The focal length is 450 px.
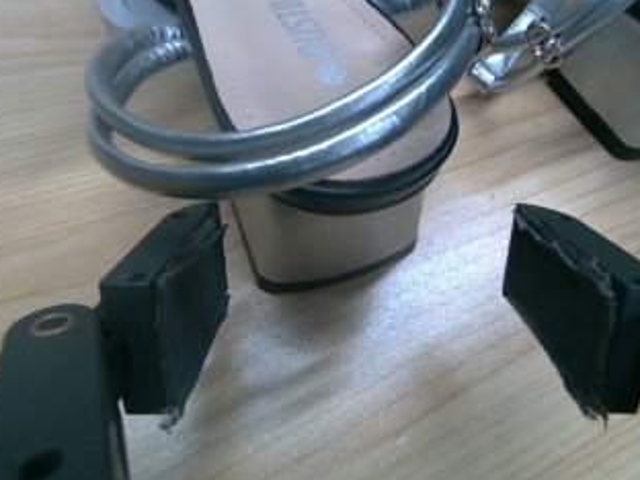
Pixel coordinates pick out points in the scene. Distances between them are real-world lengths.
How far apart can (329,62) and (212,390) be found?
0.277 ft

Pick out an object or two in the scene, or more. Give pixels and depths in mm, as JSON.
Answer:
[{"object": "heel block", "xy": [331, 234], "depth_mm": 109}]

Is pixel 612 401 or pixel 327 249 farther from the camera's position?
pixel 327 249

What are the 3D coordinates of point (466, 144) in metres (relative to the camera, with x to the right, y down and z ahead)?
(0.054, -0.035, 0.162)

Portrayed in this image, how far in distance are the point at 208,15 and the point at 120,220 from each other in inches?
2.51

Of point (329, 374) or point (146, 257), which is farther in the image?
point (329, 374)

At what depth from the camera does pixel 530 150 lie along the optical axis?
0.16m

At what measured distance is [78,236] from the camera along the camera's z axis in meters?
0.13

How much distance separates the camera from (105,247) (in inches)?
5.12

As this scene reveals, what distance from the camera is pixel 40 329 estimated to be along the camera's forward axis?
0.07 metres

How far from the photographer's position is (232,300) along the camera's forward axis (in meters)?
0.12

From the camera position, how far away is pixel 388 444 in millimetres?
109

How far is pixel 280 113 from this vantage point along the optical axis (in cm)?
9.2

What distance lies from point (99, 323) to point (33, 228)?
7.9cm

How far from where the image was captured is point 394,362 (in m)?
0.12

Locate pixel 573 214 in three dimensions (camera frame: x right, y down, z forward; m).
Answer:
(0.088, -0.009, 0.150)

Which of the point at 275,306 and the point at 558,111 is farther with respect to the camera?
the point at 558,111

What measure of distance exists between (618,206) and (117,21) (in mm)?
191
